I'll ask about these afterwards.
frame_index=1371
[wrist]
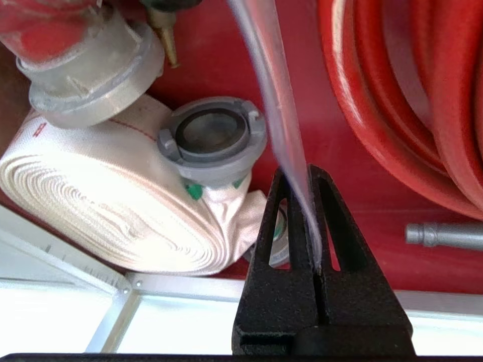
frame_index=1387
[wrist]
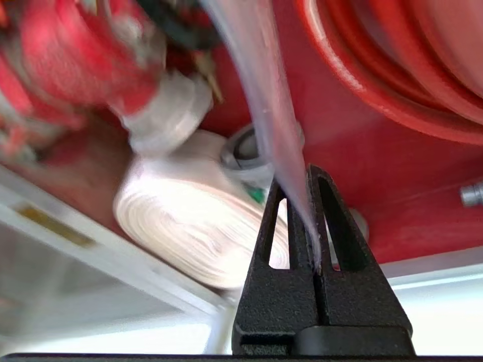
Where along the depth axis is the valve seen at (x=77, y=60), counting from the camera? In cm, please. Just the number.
27.4
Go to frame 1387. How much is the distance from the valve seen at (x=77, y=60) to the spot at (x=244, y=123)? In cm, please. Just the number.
22.7
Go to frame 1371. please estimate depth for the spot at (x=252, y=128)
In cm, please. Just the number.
32.7
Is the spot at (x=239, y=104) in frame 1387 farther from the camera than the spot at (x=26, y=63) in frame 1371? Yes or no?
Yes
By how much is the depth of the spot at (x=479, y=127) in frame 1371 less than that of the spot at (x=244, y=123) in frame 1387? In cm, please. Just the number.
30.5
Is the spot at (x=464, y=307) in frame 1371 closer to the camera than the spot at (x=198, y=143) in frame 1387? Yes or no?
Yes
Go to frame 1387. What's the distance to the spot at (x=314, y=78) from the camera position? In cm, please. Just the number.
39.1
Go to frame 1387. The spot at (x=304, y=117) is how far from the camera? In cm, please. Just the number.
43.8
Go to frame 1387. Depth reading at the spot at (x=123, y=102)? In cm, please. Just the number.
32.4
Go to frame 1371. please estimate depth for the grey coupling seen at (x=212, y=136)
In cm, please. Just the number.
33.0
